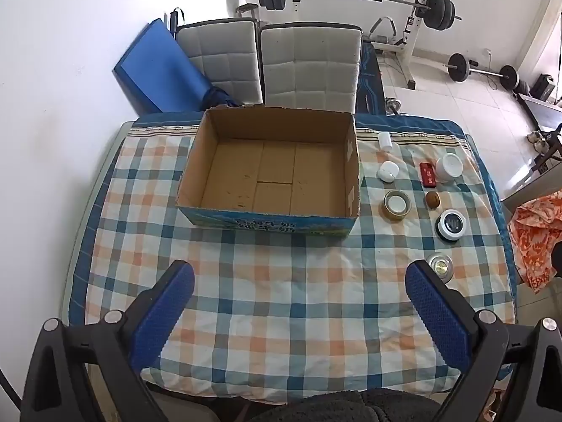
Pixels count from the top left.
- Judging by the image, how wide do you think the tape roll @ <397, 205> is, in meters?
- about 0.060 m
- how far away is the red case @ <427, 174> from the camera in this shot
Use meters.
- about 0.554 m
